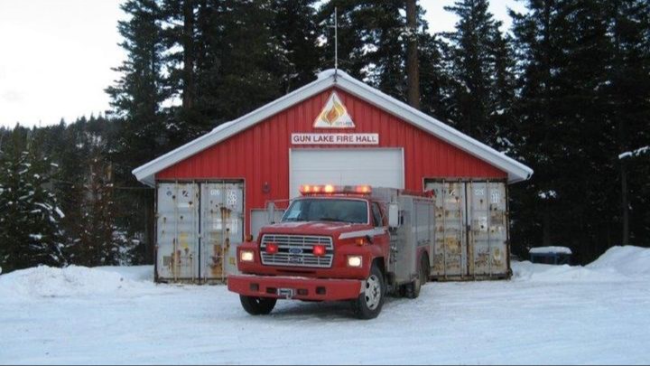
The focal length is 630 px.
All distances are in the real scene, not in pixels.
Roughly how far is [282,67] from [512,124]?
13.0m

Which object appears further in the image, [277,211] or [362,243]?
[277,211]

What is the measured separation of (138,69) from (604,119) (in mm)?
24736

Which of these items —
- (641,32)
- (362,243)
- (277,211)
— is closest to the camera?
(362,243)

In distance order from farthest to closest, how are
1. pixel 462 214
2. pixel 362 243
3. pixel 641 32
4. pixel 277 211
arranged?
pixel 641 32
pixel 462 214
pixel 277 211
pixel 362 243

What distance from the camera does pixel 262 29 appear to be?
3294cm

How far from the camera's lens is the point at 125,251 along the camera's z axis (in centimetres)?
3597

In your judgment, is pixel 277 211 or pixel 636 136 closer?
pixel 277 211

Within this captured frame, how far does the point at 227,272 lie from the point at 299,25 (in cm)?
2404

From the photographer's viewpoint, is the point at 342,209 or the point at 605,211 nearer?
the point at 342,209

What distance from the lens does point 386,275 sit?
1144 centimetres

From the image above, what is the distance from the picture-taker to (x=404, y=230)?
12.5 m

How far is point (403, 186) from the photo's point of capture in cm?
1805

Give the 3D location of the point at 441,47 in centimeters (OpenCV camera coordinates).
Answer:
(681, -789, 3669)

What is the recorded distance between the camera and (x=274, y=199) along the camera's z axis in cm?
1805

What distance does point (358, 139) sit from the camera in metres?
18.2

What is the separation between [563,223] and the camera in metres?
32.0

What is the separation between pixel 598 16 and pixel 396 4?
32.7ft

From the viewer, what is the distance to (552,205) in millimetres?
31719

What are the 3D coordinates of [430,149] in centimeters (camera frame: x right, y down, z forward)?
(301, -96, 1805)

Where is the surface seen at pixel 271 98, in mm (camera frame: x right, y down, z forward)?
(-2696, -4213, 31594)

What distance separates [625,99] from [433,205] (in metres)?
17.9

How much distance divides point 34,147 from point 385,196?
89.5ft
